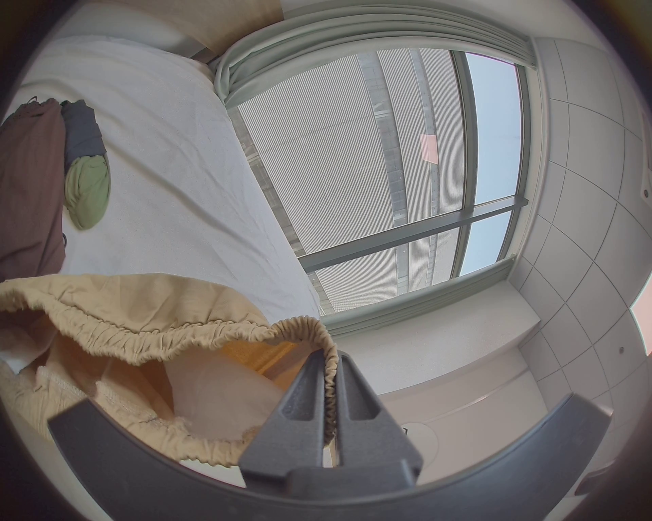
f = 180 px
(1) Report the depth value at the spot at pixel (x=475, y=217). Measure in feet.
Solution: 4.3
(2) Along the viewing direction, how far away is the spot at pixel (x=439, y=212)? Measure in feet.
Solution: 4.6
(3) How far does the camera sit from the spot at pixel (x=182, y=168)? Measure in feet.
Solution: 1.3
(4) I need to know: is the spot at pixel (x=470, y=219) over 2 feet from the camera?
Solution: yes
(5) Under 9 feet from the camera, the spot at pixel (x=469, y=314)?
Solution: yes
